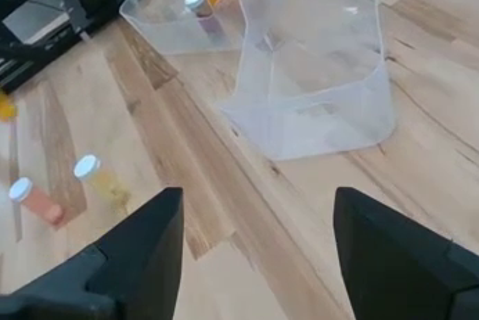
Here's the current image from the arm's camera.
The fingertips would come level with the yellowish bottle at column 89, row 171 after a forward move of 298 millimeters.
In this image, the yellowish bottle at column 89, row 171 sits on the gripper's left.
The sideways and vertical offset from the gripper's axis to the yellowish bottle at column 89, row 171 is 134 millimeters left and 141 millimeters down.
